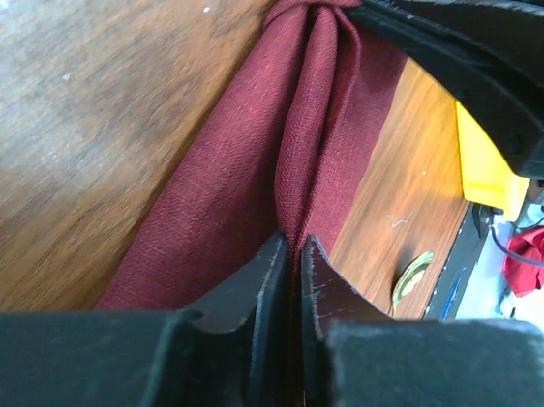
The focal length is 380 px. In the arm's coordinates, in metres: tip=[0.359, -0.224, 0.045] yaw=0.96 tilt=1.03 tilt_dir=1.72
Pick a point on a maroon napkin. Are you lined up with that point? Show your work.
Maroon napkin: pixel (237, 198)
Going straight down, the gripper lands at: (252, 226)
Offset right in the picture ~ -0.007 m
Offset up in the picture ~ 0.013 m
Picture right, in the arm's axes = (cos(yaw), sin(yaw)) = (cos(0.96), sin(0.96)) = (0.574, 0.819)
Picture up, in the arm's axes = (-sin(yaw), cos(yaw)) = (-0.819, 0.574)
Move = offset right * picture right + offset up * picture up = -0.007 * (0.574, 0.819) + 0.013 * (-0.819, 0.574) = (-0.015, 0.002) m
Target = tip + move = (0.359, -0.224) + (-0.015, 0.002) = (0.344, -0.222) m
Distance to move = sqrt((-0.015)**2 + 0.002**2) = 0.015 m
Lined up (within 0.02 m)? 0.015 < 0.02, so yes
